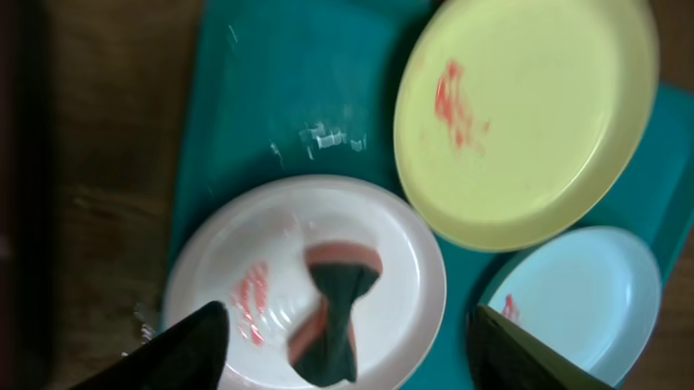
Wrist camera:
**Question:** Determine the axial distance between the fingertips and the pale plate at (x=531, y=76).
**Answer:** approx. 18.1 cm

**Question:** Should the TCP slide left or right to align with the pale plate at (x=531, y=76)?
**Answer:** right

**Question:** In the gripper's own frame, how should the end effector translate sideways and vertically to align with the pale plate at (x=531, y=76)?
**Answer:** right: 12.6 cm / up: 4.1 cm

